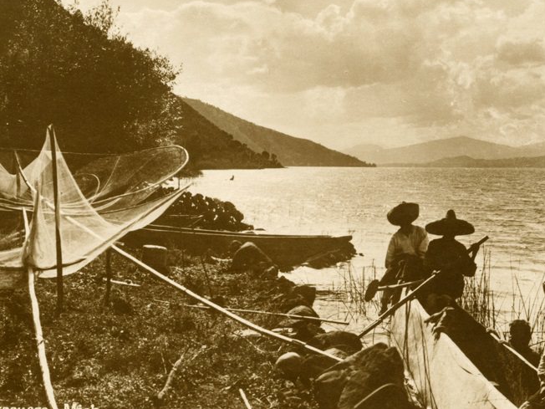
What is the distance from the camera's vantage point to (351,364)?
648cm

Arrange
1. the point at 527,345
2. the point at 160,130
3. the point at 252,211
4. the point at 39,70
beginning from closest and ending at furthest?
the point at 527,345 → the point at 39,70 → the point at 160,130 → the point at 252,211

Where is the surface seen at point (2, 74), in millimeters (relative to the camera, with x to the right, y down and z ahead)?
(-12966, -6277, 24264)

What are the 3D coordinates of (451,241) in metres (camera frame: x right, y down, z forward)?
(2.68, 0.55, 8.08)

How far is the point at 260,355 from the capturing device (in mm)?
8263

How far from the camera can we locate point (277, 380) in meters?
7.40

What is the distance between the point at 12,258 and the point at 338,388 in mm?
4085

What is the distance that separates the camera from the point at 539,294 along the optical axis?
58.4 ft

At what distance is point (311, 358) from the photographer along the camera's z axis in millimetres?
7454

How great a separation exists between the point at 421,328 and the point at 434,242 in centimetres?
175

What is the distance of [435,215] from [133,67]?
32.4 meters

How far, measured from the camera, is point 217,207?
2785 cm

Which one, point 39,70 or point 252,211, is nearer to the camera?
point 39,70

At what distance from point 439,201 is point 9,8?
184 ft

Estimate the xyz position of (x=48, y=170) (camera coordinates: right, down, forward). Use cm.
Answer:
(-335, -51, 763)

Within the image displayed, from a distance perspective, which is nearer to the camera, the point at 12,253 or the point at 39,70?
the point at 12,253

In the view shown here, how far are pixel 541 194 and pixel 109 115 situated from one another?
71945mm

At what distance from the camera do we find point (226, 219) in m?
26.8

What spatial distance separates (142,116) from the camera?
95.2 ft

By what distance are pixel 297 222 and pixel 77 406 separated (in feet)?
121

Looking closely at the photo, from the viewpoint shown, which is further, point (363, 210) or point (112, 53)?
point (363, 210)

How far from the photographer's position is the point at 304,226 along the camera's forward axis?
38979 mm

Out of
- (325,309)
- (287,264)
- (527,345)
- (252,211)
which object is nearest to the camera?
(527,345)
